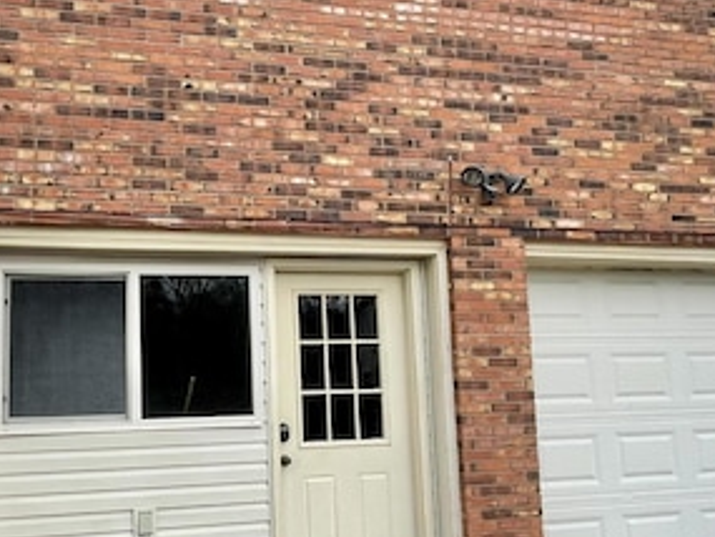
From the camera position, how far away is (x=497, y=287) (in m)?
6.03

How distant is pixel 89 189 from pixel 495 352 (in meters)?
2.92

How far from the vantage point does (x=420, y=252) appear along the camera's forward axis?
19.3 feet

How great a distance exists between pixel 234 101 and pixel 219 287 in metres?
1.21

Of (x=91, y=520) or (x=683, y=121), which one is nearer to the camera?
(x=91, y=520)

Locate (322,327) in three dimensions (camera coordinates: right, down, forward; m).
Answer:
(-0.26, 0.40, 5.81)

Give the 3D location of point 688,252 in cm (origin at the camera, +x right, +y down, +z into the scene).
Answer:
(238, -13, 685)

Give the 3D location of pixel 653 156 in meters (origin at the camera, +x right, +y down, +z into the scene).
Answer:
(2.11, -0.83, 6.73)

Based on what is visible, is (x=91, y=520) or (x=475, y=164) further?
(x=475, y=164)

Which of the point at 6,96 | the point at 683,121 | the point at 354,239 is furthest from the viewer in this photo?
the point at 683,121

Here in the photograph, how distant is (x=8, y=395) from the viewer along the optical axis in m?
4.82

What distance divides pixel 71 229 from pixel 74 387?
38.8 inches

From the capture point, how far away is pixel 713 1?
7271mm

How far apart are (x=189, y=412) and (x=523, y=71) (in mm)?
3403

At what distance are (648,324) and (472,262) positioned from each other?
1.78m

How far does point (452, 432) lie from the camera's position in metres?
5.79

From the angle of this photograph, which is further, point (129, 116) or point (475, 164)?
point (475, 164)

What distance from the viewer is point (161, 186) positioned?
5.07 metres

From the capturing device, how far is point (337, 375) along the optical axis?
5.81 m

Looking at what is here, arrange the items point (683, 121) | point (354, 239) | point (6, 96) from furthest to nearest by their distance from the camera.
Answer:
point (683, 121)
point (354, 239)
point (6, 96)

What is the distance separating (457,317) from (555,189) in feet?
4.03

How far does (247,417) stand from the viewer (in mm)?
5424

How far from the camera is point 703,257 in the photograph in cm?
693
